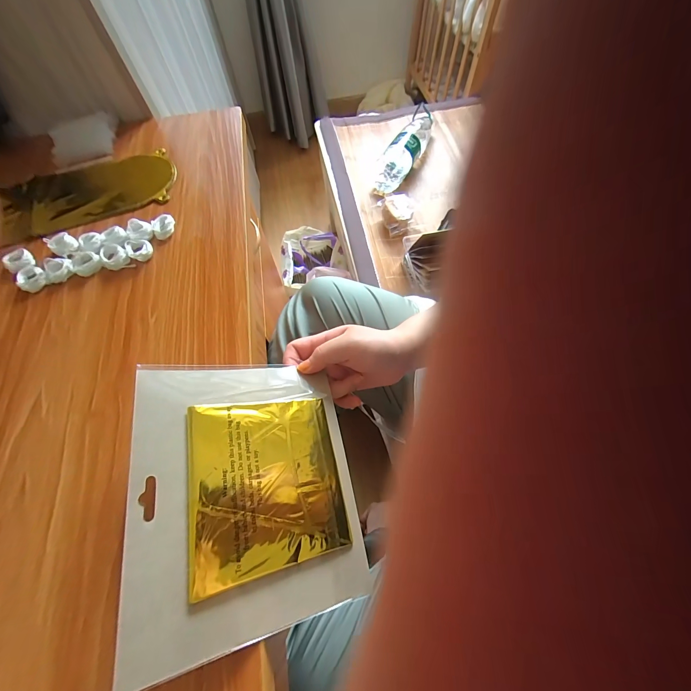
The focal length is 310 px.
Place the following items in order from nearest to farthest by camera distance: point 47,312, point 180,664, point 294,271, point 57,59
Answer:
point 180,664, point 47,312, point 57,59, point 294,271

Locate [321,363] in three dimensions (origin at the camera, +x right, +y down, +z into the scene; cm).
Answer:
(-2.4, 1.8, 30.7)

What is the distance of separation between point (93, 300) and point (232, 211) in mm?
185

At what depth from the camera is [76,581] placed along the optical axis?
0.22 meters

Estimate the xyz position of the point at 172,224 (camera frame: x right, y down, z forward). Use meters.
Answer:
(-0.210, -0.147, 0.381)

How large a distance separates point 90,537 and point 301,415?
0.18 m

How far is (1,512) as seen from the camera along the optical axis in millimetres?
243

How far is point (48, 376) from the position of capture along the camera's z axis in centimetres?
29.9

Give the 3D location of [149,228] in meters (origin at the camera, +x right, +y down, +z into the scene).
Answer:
(-0.234, -0.139, 0.374)

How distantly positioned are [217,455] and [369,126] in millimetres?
1168

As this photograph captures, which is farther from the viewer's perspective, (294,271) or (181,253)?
(294,271)

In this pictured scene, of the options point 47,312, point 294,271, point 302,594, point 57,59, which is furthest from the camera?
point 294,271

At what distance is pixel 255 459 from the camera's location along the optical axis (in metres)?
0.25

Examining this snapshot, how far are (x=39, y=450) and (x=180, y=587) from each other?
181 mm

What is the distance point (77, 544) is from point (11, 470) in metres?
0.09

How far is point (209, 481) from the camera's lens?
22.9cm

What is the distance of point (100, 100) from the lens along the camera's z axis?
0.47 m

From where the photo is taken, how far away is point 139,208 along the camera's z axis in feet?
1.32

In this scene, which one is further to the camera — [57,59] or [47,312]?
[57,59]

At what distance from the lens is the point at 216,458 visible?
0.24 meters

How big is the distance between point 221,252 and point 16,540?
0.30 meters

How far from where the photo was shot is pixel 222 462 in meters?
0.24

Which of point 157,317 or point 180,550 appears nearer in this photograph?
point 180,550
